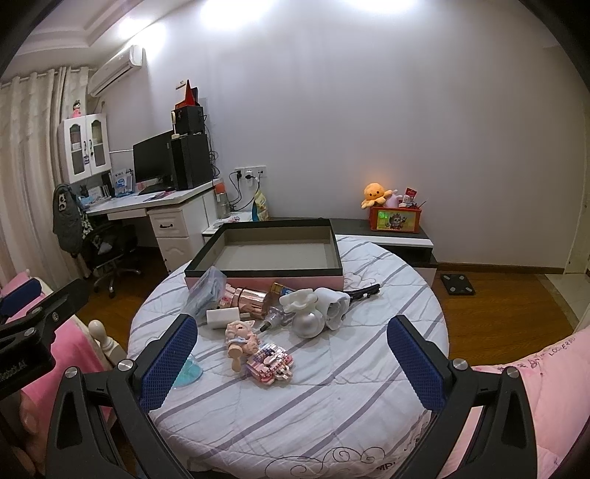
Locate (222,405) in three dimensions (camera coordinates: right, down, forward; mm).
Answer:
(-78, 175, 210)

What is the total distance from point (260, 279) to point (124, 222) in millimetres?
2165

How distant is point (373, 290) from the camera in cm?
36.4

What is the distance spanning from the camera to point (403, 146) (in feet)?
4.123

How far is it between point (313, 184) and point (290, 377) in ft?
4.685

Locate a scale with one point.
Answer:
[457, 283]

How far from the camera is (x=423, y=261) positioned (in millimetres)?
1197

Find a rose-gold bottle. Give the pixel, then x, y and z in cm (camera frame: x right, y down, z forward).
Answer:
[250, 300], at (-6.0, 7.3, 33.8)

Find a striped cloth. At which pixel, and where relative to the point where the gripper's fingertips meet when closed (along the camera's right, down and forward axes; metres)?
(332, 386), offset (0.047, 0.120, 0.101)

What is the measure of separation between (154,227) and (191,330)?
149.8 cm

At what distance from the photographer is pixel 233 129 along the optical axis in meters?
1.442

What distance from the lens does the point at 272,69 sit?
3.889ft

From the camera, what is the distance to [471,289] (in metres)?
1.284

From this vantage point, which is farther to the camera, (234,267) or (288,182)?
(288,182)

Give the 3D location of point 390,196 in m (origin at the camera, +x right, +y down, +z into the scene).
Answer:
(0.618, -0.348, 1.286)

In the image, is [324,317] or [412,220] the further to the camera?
[412,220]

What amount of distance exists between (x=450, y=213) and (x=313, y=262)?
147.2 centimetres

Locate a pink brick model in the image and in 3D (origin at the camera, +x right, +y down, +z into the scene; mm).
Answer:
(269,364), at (-25, 132, 245)

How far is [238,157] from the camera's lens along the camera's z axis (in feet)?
5.051

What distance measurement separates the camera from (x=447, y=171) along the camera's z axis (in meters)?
1.239

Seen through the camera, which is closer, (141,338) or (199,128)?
(141,338)
